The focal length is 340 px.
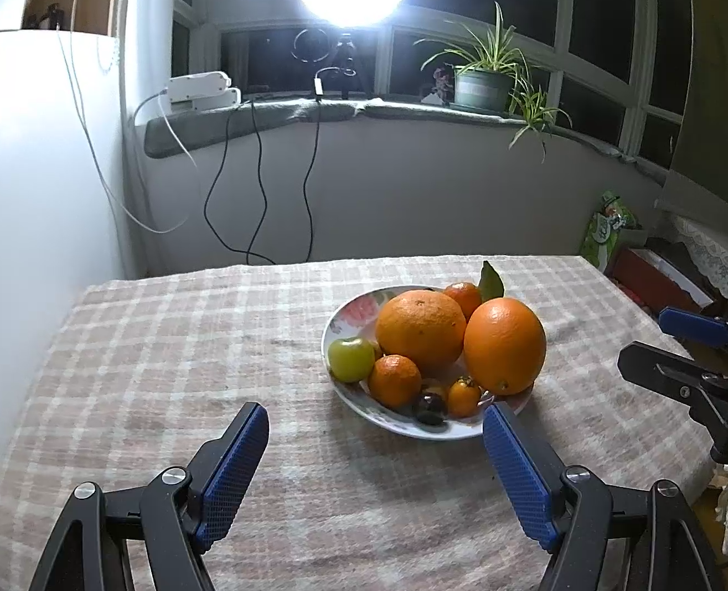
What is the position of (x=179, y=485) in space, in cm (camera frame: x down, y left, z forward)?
(4.6, 4.7, 6.6)

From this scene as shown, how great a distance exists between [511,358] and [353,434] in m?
0.124

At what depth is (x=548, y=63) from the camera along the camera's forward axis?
118.3 centimetres

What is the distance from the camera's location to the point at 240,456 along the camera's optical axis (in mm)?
86

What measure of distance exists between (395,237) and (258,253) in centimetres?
30.0

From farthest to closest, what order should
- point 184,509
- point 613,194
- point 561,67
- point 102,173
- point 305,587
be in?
point 561,67 > point 613,194 > point 102,173 > point 305,587 > point 184,509

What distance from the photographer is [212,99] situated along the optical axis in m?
0.535

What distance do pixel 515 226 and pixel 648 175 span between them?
0.586 m

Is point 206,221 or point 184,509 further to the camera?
point 206,221

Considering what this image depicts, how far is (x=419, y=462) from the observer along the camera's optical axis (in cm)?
21.2

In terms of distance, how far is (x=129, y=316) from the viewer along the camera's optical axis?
0.325 m

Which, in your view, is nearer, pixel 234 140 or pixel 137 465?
pixel 137 465

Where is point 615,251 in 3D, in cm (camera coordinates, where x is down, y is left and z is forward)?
(-13.8, -71.4, 77.2)

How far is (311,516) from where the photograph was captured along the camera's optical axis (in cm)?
17.6

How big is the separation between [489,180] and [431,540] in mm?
729

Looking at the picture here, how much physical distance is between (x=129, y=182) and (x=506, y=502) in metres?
0.765

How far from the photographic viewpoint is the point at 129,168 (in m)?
0.525

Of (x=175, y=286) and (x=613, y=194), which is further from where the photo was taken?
(x=613, y=194)

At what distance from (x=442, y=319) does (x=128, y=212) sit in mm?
586

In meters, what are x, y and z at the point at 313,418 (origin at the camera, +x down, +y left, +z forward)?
(0.092, 0.039, 0.244)

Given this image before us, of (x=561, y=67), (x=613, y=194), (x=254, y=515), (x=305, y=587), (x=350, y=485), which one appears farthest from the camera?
(x=561, y=67)

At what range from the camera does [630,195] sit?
807mm

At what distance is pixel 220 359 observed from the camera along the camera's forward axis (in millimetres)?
288
